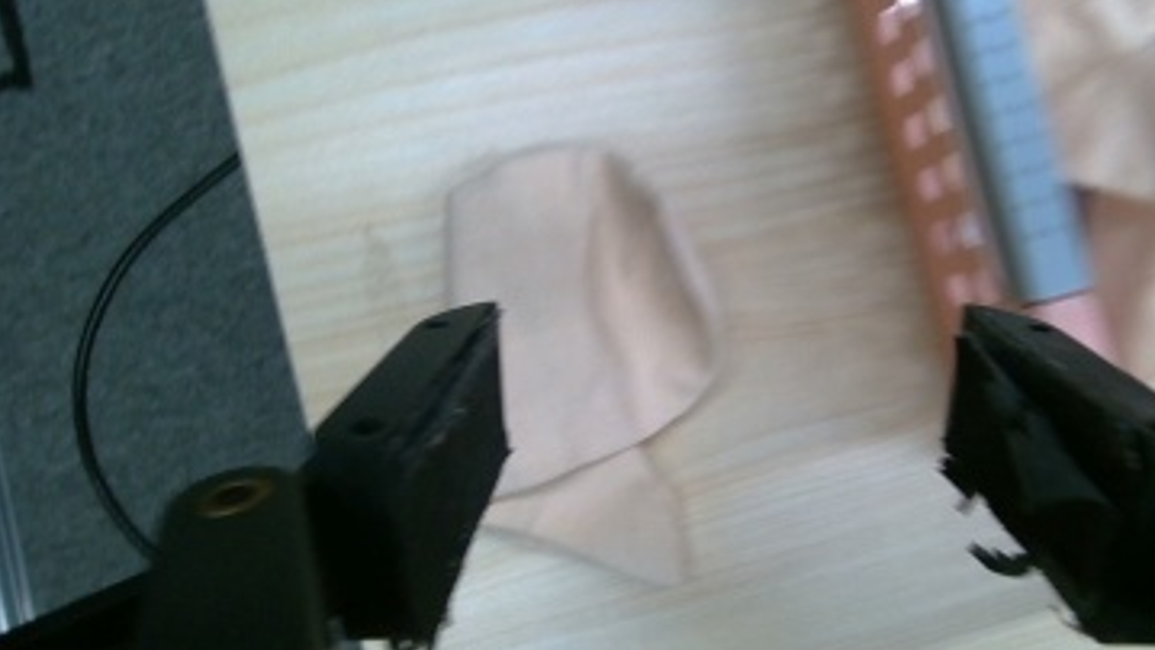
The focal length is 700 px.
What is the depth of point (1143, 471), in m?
0.066
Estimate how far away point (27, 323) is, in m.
0.791
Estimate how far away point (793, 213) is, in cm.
21.2
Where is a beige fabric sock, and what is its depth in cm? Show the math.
Location: (567, 242)
Endpoints: (583, 149), (583, 555)
Span in pixels = 555 − 149 = 406 px
Real span ≈ 11.2 cm
Distance from the camera = focal length × real span ÷ span in pixels = 700 × 11.2 ÷ 406 = 19.3 cm
